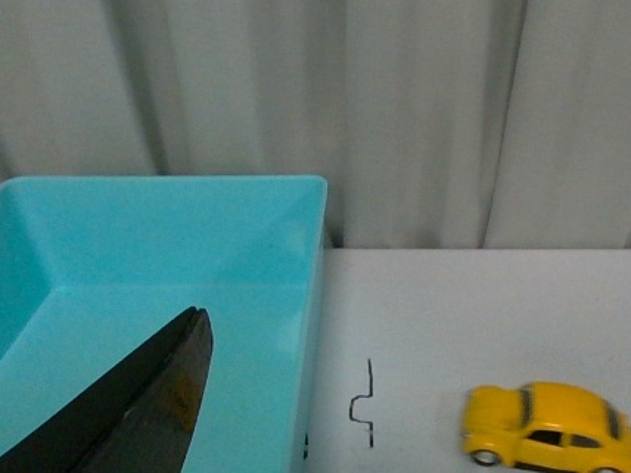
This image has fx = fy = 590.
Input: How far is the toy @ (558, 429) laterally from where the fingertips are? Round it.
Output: right: 9 cm
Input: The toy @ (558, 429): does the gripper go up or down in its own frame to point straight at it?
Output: down
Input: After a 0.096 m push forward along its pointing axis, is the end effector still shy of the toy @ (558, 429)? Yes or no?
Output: yes
